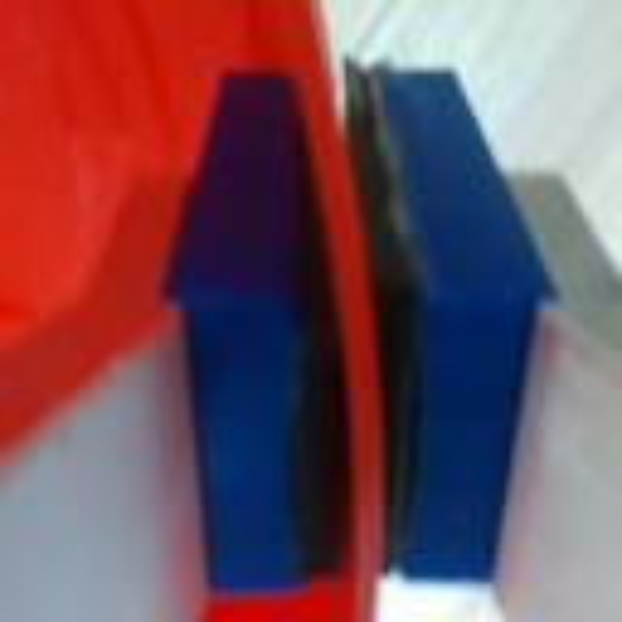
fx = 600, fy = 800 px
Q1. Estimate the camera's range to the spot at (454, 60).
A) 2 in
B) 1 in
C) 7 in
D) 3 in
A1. C) 7 in

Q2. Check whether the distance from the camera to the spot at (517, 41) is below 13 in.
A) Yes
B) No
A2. A) Yes

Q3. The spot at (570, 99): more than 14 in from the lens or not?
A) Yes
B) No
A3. B) No

